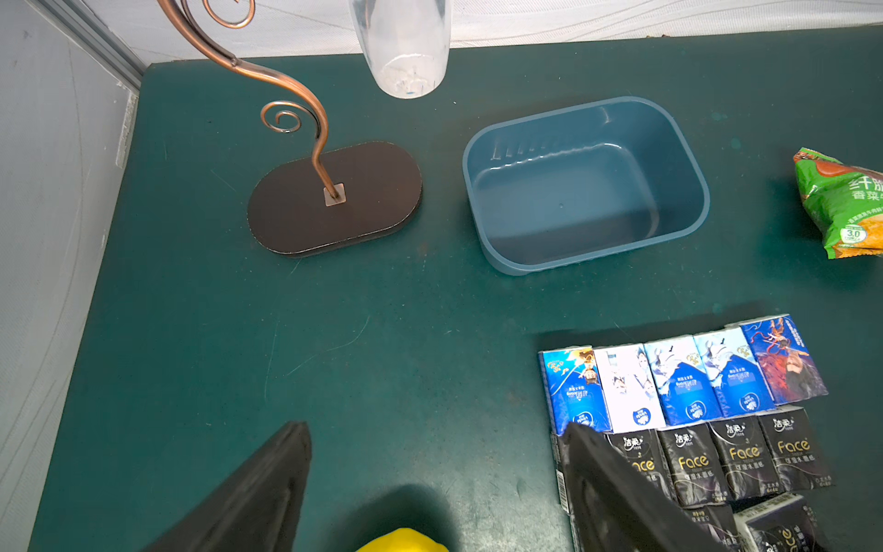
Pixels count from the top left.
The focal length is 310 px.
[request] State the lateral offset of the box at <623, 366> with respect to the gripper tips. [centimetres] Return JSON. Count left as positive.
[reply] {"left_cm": -18.4}
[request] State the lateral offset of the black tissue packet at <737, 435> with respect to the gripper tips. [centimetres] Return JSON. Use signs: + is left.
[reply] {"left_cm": -28.3}
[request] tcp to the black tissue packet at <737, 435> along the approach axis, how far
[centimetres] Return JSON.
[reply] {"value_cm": 13.0}
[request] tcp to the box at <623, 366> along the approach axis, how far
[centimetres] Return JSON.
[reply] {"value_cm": 16.8}
